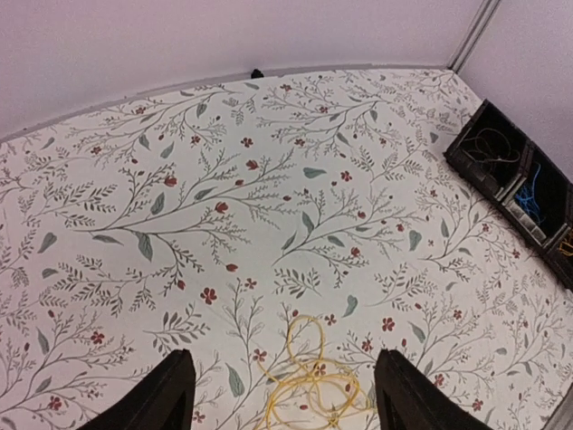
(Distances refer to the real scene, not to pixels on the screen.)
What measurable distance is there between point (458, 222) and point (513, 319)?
0.559 feet

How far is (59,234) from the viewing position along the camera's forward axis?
11.72 inches

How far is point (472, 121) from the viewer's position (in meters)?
0.420

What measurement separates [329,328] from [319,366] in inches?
1.65

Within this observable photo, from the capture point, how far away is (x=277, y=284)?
0.322 meters

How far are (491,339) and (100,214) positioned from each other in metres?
0.522

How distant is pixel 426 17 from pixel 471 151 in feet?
1.032

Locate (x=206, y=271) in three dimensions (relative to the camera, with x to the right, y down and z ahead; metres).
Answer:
(-0.084, 0.059, 0.315)

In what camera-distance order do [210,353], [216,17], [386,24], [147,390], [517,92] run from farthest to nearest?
[517,92], [386,24], [216,17], [210,353], [147,390]

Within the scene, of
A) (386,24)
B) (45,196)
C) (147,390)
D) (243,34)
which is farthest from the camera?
(386,24)

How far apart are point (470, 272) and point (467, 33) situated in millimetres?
627

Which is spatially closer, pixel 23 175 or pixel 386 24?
pixel 23 175

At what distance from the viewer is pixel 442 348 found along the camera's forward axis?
312mm

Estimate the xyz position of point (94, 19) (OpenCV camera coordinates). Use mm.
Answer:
(-259, -263, 303)

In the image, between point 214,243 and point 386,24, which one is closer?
point 214,243

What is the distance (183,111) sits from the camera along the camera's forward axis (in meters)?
0.420

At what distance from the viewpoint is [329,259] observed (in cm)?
34.7

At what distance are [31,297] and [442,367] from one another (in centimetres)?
47.7

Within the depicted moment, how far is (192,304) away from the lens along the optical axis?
11.59 inches

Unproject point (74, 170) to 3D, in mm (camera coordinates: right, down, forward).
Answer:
(-282, -58, 342)

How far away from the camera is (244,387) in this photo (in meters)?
0.263

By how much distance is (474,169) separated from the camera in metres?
0.421

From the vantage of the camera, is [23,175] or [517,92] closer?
[23,175]
